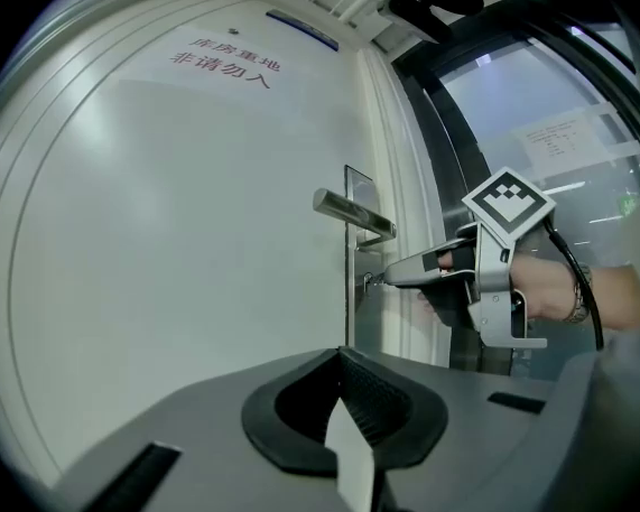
Prompt: I need to know which is nearer the camera, the key at [371, 280] or the surface at [232, 335].
Options: the surface at [232, 335] | the key at [371, 280]
Response: the surface at [232, 335]

Prompt: I need to know which is nearer the camera, the surface at [192, 244] or the surface at [312, 249].
Options: the surface at [192, 244] | the surface at [312, 249]
Response: the surface at [192, 244]

Prompt: I need to know which is nearer the camera, the surface at [286, 128] or the surface at [191, 276].
Options: the surface at [191, 276] | the surface at [286, 128]
Response: the surface at [191, 276]

Prompt: Given 80 millimetres, is the surface at [198, 291] nearer the camera than that?
Options: Yes | No
Response: No

Prompt: Work out how far the surface at [442, 264] is from the camera's viewpoint.
Options: 85 millimetres | 143 millimetres | 51 millimetres | 30 millimetres
Response: 143 millimetres

Prompt: What is the distance between the key at [371, 280] and the surface at [191, 276], measured point to point?
Options: 33 millimetres | 63 millimetres | 229 millimetres | 120 millimetres
Response: 229 millimetres

